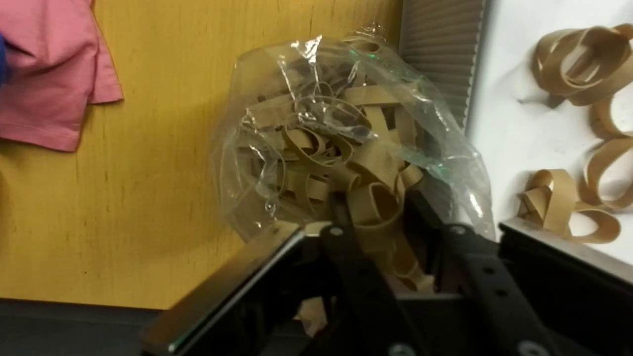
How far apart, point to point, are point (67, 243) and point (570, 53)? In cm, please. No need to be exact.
49 cm
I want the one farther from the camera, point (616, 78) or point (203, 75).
point (203, 75)
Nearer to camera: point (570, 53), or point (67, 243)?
point (570, 53)
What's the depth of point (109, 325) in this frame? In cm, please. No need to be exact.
45 cm
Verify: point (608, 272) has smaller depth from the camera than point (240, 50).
yes
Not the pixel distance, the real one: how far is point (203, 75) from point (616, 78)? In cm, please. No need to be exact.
33 cm
